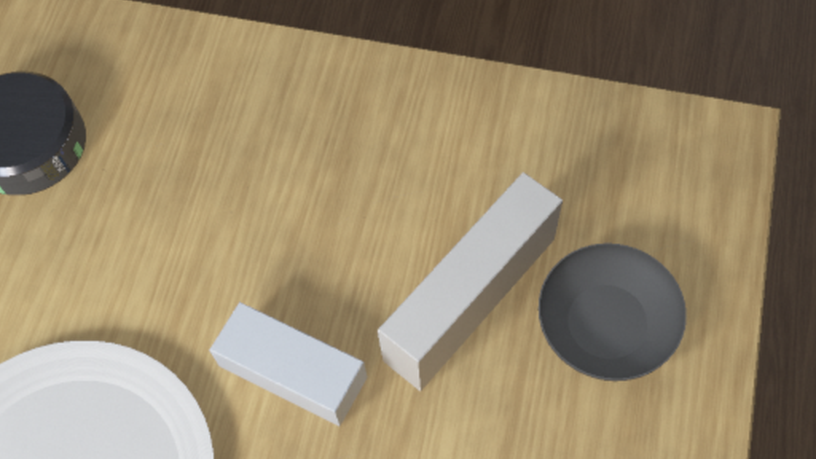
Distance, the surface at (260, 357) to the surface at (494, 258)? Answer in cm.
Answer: 15.7
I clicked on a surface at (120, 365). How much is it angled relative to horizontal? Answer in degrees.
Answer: 28
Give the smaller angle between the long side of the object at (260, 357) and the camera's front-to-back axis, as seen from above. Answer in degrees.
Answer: 58
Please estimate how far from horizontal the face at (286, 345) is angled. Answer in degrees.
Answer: 0
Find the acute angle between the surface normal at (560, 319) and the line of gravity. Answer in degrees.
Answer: 28
